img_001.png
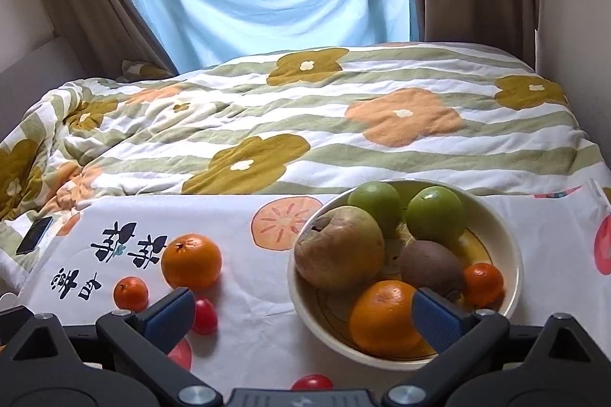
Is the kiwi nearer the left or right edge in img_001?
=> right
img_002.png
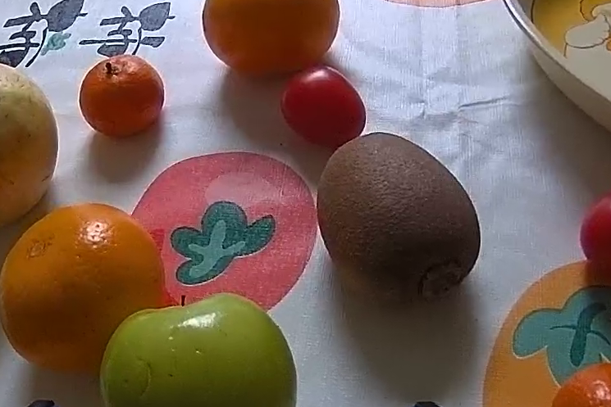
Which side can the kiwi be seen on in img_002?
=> right
